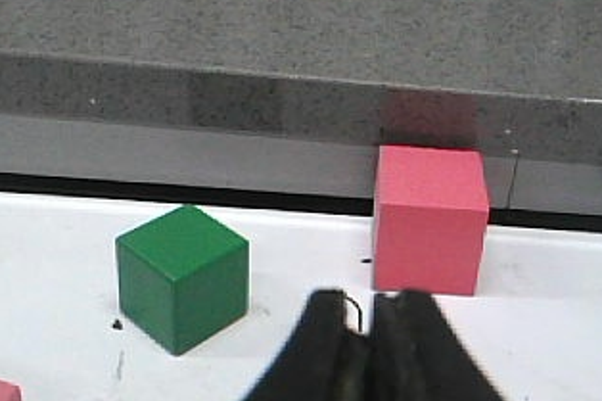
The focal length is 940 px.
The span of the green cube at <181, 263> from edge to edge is 0.074 m.
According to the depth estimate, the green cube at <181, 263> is 0.456 m from the camera.
